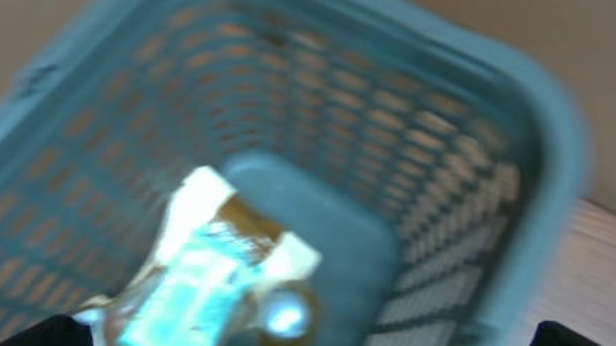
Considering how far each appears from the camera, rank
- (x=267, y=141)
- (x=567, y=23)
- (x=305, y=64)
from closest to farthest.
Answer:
(x=305, y=64) → (x=567, y=23) → (x=267, y=141)

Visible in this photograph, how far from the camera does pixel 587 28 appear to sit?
1.246 ft

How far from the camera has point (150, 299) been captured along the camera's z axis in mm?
389

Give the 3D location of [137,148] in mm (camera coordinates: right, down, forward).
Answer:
(-140, -20, 369)

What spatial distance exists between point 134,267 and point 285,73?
0.237m

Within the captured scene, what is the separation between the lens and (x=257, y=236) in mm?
453

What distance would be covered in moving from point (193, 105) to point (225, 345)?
0.231 meters

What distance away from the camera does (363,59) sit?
12.65 inches

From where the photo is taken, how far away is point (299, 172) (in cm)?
50.4

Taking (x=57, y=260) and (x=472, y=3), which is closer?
(x=57, y=260)

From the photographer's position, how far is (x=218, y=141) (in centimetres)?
47.3

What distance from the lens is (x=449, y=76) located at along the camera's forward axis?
0.293 m

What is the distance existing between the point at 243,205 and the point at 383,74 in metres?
0.217

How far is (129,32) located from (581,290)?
20.04 inches

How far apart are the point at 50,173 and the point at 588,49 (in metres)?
0.438

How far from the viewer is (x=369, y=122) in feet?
1.207

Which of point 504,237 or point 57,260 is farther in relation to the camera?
point 57,260

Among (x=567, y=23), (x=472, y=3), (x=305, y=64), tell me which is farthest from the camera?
(x=472, y=3)

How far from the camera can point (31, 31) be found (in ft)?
1.346

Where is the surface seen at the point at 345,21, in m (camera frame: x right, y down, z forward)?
(0.025, -0.102, 0.308)

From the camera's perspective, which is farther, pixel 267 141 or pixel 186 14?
pixel 267 141

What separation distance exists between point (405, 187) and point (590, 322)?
264 millimetres

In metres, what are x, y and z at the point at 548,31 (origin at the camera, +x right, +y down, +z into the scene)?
(0.211, -0.124, 0.402)
